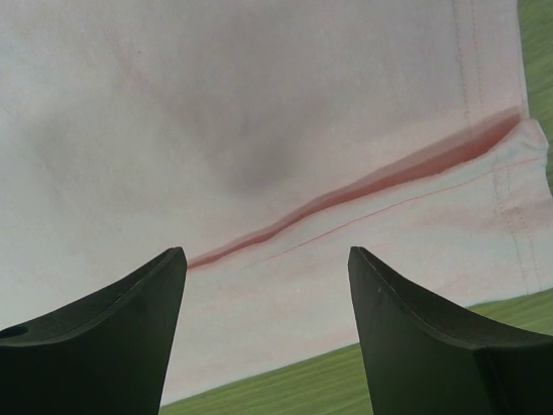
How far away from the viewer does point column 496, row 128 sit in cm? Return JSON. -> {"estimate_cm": 18.8}
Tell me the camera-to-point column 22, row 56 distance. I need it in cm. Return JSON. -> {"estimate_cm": 16.2}
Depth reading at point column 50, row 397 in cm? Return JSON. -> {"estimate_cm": 6.5}
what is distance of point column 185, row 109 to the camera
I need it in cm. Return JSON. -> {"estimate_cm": 17.7}
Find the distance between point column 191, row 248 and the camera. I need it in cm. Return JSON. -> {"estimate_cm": 21.9}
